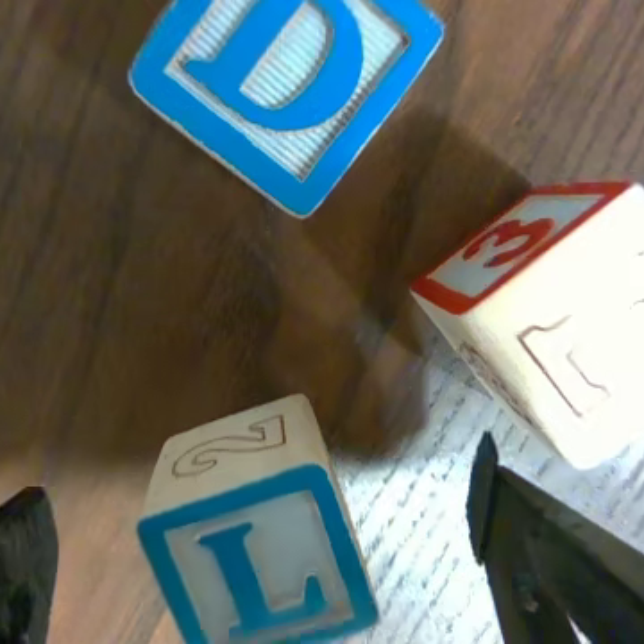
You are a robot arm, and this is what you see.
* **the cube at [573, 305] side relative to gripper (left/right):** right
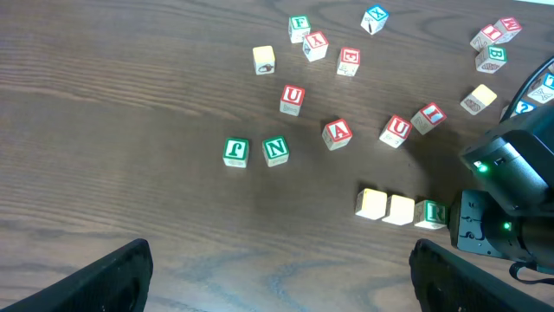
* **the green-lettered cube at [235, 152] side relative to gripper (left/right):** left
